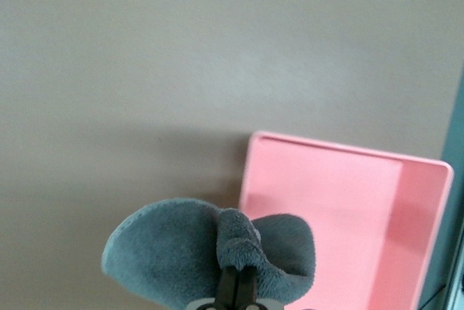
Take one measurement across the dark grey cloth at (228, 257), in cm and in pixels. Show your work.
Actual size ≈ 12.7 cm
Edges: (101, 257), (315, 257)
Apparent size = 315 - 101 = 214 px
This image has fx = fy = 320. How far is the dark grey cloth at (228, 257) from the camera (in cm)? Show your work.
Distance = focal length × actual size / apparent size = 320 × 12.7 / 214 = 19.0 cm
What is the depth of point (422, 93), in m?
0.459
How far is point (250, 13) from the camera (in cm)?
42.7
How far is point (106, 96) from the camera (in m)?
0.434
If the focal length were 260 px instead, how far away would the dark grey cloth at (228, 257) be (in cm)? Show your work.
Distance = focal length × actual size / apparent size = 260 × 12.7 / 214 = 15.4 cm
